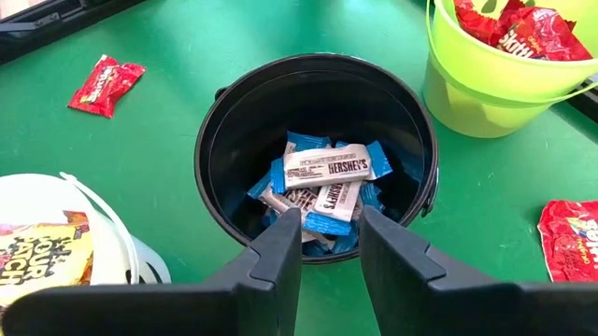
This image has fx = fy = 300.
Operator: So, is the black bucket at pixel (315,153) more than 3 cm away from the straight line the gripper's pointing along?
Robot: no
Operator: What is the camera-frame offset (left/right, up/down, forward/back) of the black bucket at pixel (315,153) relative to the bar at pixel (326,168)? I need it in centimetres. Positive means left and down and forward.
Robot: [0.9, -1.2, 0.4]
